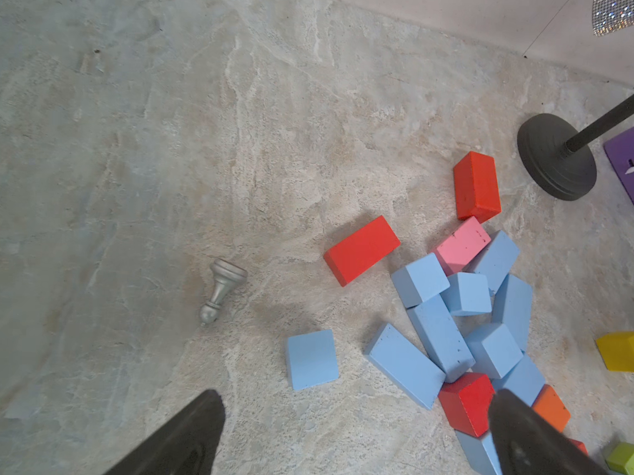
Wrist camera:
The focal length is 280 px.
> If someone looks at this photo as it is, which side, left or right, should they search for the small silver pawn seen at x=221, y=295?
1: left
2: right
1
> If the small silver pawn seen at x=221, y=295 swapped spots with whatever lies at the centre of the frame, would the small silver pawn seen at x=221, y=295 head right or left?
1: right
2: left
1
